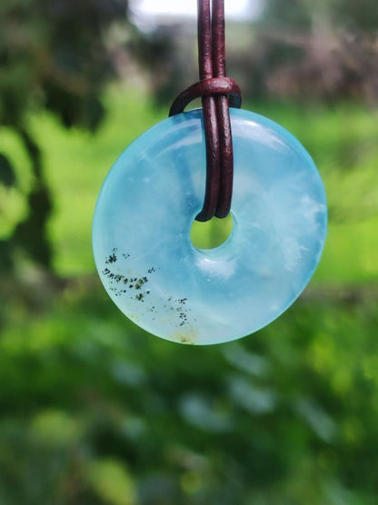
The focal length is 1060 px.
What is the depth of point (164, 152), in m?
0.169
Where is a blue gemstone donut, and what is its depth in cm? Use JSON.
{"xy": [222, 271], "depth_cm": 17.3}
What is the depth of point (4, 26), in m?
0.252
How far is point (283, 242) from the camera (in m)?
0.174
